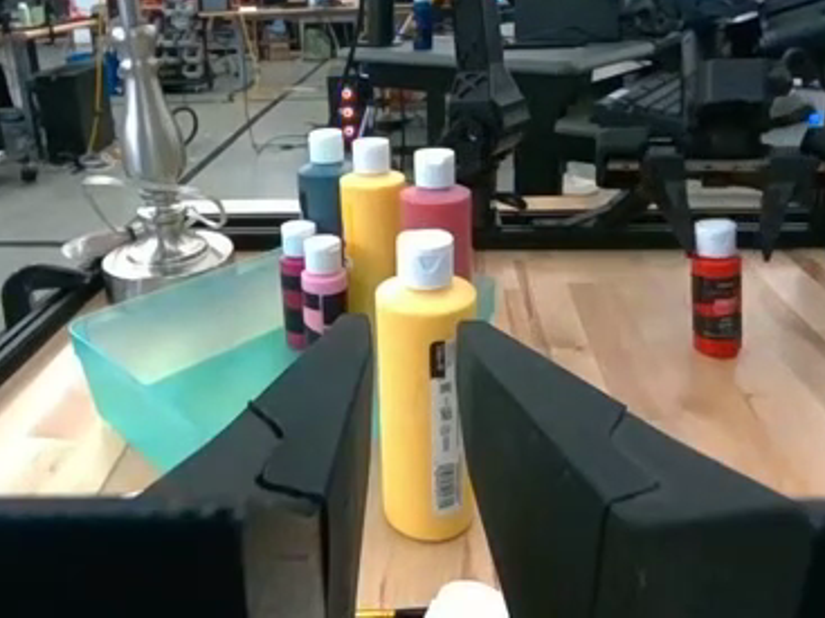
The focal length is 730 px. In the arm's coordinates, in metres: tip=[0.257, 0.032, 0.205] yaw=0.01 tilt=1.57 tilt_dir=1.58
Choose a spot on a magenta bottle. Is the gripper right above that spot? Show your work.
Magenta bottle: at (434, 201)
Spot straight below the gripper: below the image
Offset right in the image ≈ 0.041 m
Offset up in the image ≈ 0.360 m
Image right, in the arm's axes = (cos(yaw), sin(yaw)) = (cos(0.01), sin(0.01)) = (1.000, 0.010)
Image up, in the arm's axes = (-sin(yaw), cos(yaw)) = (-0.010, 1.000)
Move = offset right * image right + offset up * image up = 0.041 * (1.000, 0.010) + 0.360 * (-0.010, 1.000) = (0.037, 0.360) m
Goal = tip + move = (0.257, 0.032) + (0.037, 0.360) = (0.294, 0.392) m
Distance to move = sqrt(0.037^2 + 0.360^2) = 0.362 m
Lined up (within 0.02 m)? 0.362 >= 0.02, so no
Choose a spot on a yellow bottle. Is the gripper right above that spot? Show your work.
Yellow bottle: at (423, 300)
Spot straight below the gripper: below the image
Offset right in the image ≈ 0.019 m
Offset up in the image ≈ 0.215 m
Image right, in the arm's axes = (cos(yaw), sin(yaw)) = (cos(0.01), sin(0.01)) = (1.000, 0.010)
Image up, in the arm's axes = (-sin(yaw), cos(yaw)) = (-0.010, 1.000)
Move = offset right * image right + offset up * image up = 0.019 * (1.000, 0.010) + 0.215 * (-0.010, 1.000) = (0.017, 0.215) m
Goal = tip + move = (0.257, 0.032) + (0.017, 0.215) = (0.274, 0.247) m
Distance to move = sqrt(0.017^2 + 0.215^2) = 0.216 m
Lined up (within 0.02 m)? 0.216 >= 0.02, so no
